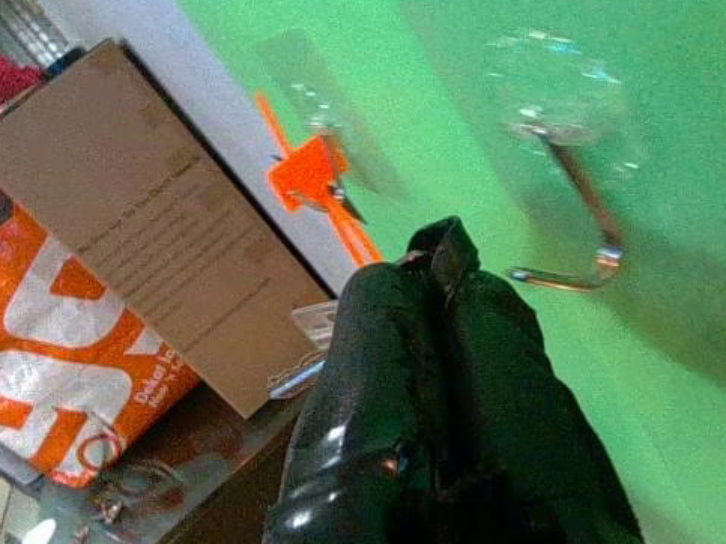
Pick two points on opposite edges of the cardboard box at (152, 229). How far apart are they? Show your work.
Physical span ≈ 15.8 cm
Edges: (104, 281), (215, 163)
Span in pixels = √((215 − 104)² + (281 − 163)²) = 162 px
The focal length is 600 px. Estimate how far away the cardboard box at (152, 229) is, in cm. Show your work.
Depth = focal length × physical span ÷ span in pixels = 600 × 15.8 ÷ 162 = 58.5 cm
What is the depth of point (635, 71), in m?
0.069
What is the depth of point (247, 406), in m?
0.665
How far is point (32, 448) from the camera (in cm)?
74.7
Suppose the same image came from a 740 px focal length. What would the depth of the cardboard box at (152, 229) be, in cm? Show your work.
Depth = focal length × physical span ÷ span in pixels = 740 × 15.8 ÷ 162 = 72.2 cm
